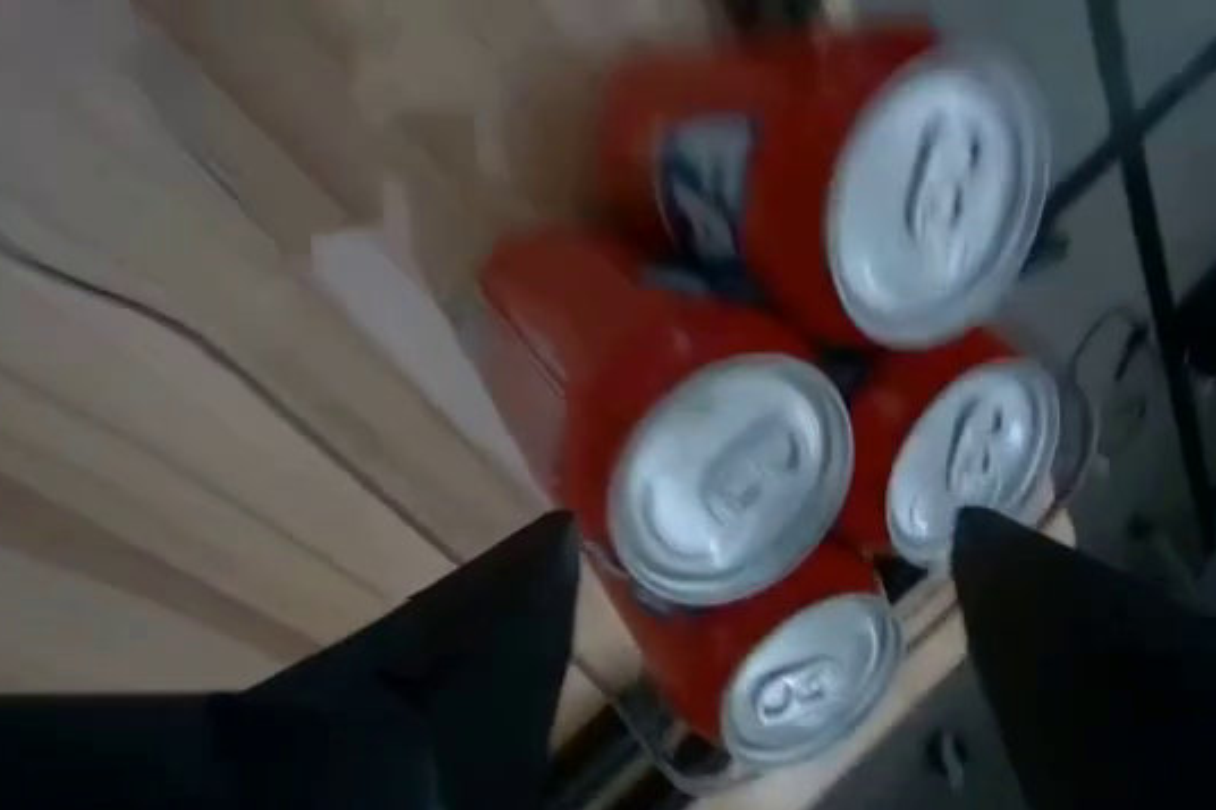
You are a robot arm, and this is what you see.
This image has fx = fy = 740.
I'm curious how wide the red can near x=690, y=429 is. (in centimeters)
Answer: 5.2 cm.
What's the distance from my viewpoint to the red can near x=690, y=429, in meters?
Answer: 0.134 m.
